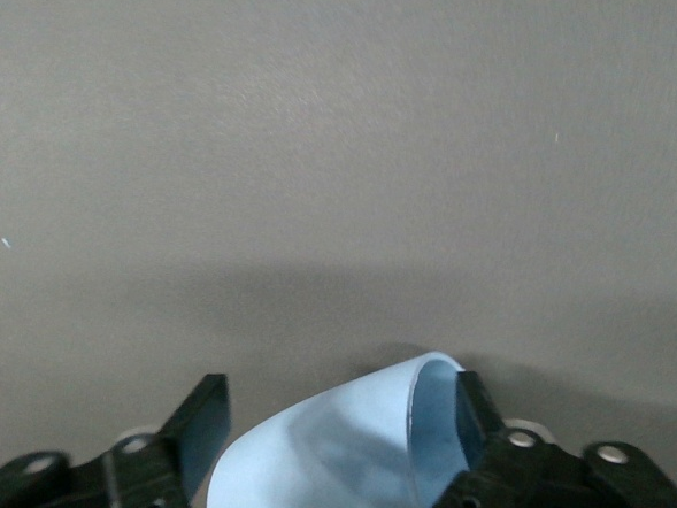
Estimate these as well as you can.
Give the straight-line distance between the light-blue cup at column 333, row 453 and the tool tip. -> 0.021 m
